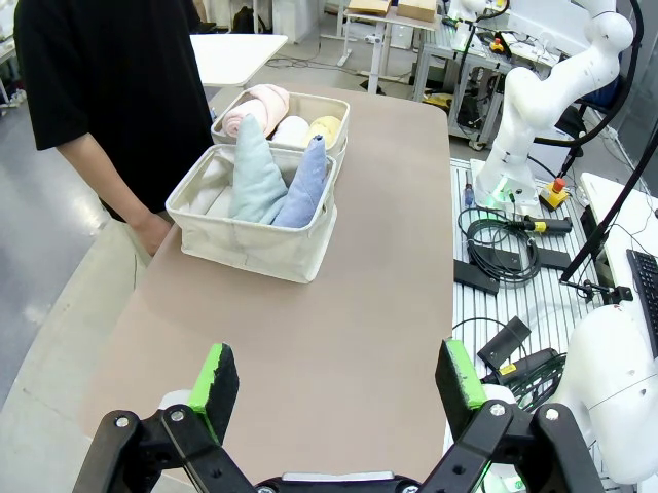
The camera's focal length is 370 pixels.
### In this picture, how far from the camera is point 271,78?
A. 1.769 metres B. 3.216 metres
B

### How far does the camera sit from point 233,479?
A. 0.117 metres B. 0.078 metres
B

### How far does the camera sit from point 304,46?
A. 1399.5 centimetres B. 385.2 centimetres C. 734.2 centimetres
B

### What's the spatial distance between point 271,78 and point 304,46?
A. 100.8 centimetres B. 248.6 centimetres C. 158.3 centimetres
A

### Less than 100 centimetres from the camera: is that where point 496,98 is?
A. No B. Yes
A

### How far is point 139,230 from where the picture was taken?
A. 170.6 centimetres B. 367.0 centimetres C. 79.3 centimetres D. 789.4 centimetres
C

